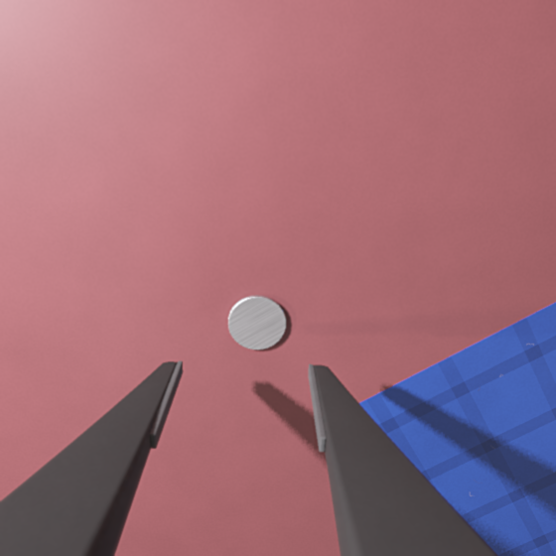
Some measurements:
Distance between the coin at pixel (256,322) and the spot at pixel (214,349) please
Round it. 2cm
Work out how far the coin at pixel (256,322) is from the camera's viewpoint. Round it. 16cm
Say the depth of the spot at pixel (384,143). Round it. 14cm
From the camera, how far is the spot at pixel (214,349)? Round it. 17cm
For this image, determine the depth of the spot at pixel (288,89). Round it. 14cm
